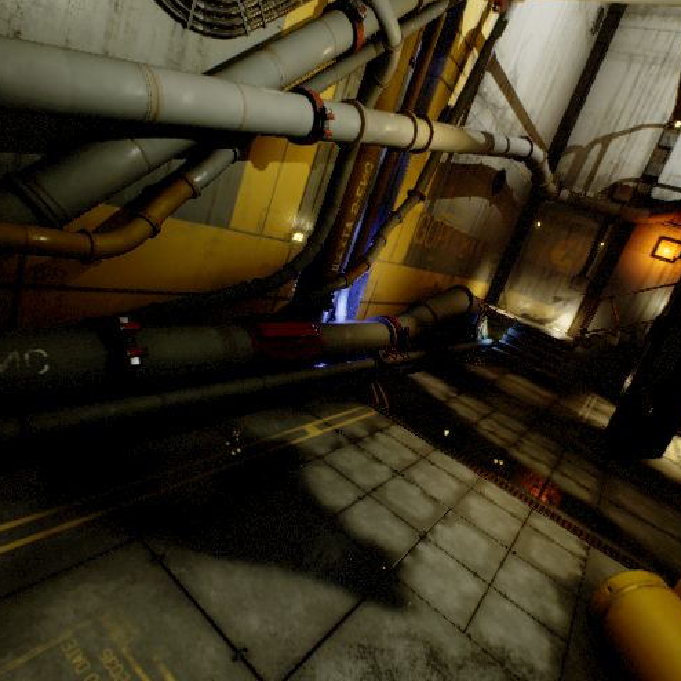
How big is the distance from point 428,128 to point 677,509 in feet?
25.8

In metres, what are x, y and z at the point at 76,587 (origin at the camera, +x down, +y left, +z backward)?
(1.61, 1.71, -3.04)

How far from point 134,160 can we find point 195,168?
79cm

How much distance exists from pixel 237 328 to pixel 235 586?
3594mm

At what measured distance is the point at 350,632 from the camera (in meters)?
3.33

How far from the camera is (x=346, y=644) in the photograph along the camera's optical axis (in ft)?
10.6

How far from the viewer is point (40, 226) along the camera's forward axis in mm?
4157

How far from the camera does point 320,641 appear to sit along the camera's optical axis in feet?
10.5

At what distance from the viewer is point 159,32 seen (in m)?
4.80

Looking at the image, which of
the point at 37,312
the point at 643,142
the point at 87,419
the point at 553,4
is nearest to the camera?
the point at 87,419

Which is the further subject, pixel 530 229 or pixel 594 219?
pixel 530 229

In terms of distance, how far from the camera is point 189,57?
515cm

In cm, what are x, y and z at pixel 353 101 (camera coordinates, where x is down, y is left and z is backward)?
(-330, -20, -597)

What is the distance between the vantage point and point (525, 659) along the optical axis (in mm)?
3566

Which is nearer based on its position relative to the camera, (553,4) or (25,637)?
(25,637)

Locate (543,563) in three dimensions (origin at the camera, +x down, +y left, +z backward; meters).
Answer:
(2.45, -2.26, -4.82)

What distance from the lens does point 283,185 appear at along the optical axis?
278 inches

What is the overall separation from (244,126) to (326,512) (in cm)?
412

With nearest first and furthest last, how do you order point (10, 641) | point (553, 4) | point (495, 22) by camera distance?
1. point (10, 641)
2. point (495, 22)
3. point (553, 4)

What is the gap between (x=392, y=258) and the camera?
10.7 meters

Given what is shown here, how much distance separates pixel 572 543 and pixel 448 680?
3.01 meters

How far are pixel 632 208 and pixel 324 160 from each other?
40.7 ft
